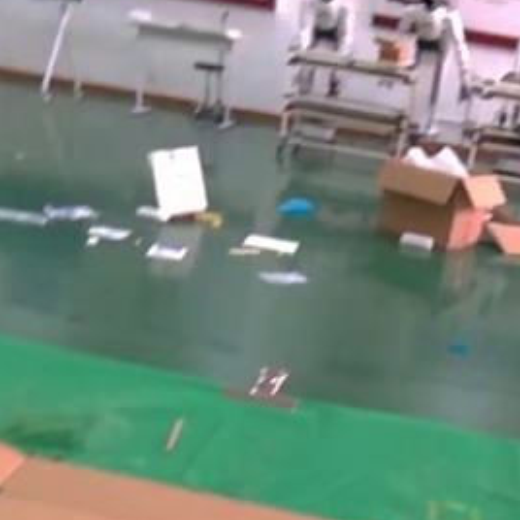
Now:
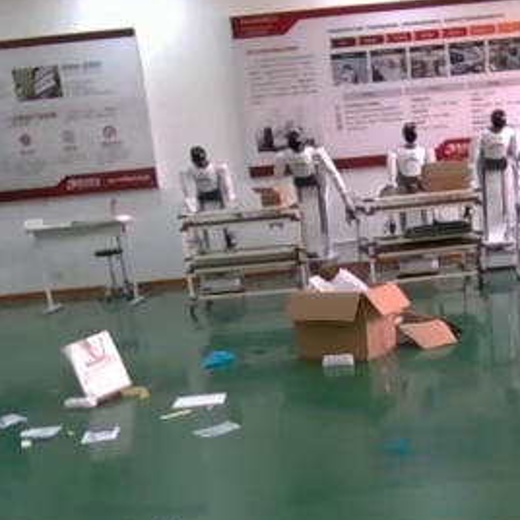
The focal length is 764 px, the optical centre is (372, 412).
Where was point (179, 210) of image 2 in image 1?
[291, 41]
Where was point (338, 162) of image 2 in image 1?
[467, 32]
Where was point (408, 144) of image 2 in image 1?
out of view
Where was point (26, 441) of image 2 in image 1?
[93, 238]
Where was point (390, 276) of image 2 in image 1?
[487, 169]
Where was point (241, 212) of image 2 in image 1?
[354, 60]
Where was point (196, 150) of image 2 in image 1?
out of view
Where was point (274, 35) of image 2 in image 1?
out of view
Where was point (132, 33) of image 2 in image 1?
out of view
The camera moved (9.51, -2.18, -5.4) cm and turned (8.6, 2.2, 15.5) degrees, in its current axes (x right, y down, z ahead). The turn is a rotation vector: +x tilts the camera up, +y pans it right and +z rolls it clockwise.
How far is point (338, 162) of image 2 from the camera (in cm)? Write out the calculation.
Same point in image 1: (467, 32)
Lens distortion: small
With the camera's turn undone = (467, 32) rotated by (-8.6, -2.2, -15.5) degrees = (349, 159)
Shift in x = 349 - 338 = 11 px
Pixels from centre = 349 - 372 = -23 px
Depth = (focal length * move right - pixels from centre * move ahead) / shift = (764 * 9.51 - (-23) * (-5.4)) / 11 = (7265.64 - 124.2) / 11 = 7141.44 / 11 = 649.2 cm
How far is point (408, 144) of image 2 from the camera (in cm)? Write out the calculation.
Same point in image 1: out of view, so can't triangulate
Depth ~ 629.0 cm
